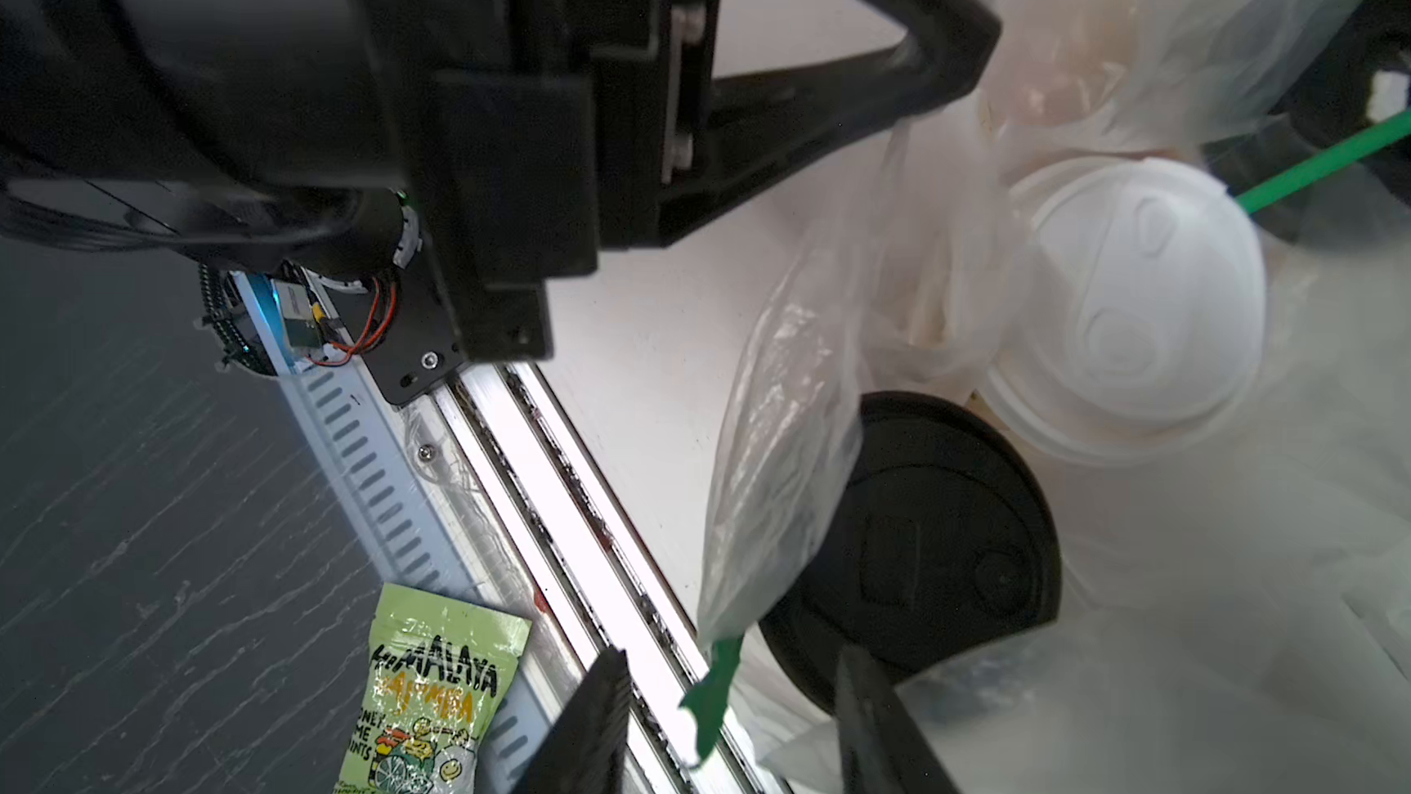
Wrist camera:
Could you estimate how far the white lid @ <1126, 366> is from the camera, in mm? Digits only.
154
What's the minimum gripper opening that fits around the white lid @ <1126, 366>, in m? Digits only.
0.064
